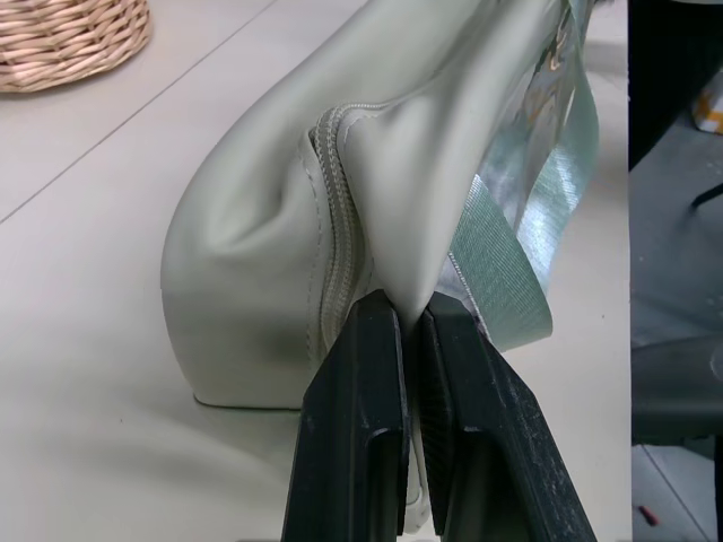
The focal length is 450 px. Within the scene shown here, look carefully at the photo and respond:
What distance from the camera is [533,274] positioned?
13.1 centimetres

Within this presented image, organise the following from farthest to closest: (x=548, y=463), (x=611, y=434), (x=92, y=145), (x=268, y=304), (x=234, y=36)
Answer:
(x=234, y=36) → (x=92, y=145) → (x=611, y=434) → (x=268, y=304) → (x=548, y=463)

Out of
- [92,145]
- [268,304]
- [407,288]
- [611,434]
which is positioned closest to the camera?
[407,288]

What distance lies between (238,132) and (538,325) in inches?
4.17

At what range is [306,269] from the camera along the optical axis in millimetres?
106

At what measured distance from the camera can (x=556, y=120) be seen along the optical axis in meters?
0.170

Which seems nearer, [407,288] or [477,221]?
[407,288]

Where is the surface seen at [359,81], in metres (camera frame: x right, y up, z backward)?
(0.000, 0.054, -0.127)

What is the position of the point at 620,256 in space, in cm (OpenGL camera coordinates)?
(17.9, 1.1, -30.7)

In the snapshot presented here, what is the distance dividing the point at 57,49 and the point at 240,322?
364mm

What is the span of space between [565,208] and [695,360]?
35.0cm

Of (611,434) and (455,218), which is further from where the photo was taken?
(611,434)

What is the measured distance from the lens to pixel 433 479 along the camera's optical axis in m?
0.072

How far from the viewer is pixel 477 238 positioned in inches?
4.53

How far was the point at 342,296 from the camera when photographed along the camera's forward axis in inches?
4.07

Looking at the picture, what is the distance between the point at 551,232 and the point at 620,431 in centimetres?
12.8

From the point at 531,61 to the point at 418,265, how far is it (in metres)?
0.086

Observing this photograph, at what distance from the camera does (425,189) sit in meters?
0.089

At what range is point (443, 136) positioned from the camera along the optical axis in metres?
0.096

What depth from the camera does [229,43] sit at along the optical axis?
1.494ft

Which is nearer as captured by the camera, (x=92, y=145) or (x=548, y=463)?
(x=548, y=463)

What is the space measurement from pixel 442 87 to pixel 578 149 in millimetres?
107

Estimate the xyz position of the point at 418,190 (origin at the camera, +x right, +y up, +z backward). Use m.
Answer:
(0.011, 0.016, -0.089)
